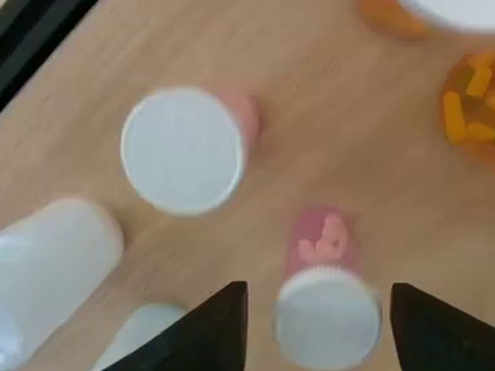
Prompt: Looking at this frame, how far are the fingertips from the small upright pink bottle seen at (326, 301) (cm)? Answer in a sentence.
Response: From the fingertips, the distance to the small upright pink bottle seen at (326, 301) comes to 0.9 centimeters.

